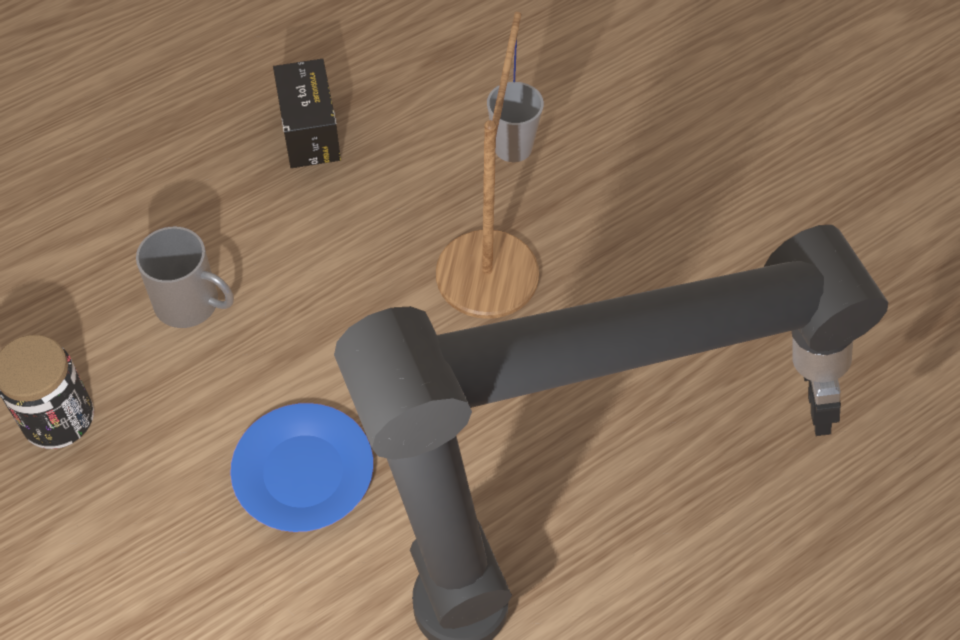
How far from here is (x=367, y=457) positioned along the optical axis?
1593mm

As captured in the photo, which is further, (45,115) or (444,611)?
(45,115)

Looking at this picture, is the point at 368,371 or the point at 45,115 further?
the point at 45,115

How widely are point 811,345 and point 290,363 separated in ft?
2.27

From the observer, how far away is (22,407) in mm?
1521

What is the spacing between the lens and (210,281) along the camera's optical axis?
66.16 inches

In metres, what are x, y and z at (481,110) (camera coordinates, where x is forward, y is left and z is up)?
(1.899, -0.002, 0.294)

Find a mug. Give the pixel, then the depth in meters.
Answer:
[176, 262], 1.720 meters

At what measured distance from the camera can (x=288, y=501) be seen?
5.172ft

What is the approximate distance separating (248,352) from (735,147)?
722mm

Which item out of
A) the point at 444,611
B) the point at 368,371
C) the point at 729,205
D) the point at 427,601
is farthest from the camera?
the point at 729,205

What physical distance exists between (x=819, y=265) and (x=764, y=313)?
0.09 meters

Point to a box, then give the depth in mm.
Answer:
(307,113), 1792 mm

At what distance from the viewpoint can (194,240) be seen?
65.65 inches

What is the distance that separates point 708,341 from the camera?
1.17 m

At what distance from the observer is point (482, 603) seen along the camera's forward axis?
4.593 ft

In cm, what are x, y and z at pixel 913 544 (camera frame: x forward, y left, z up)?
(155.8, -49.9, -25.8)

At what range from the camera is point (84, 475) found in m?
1.60

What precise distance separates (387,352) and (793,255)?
43.2 cm
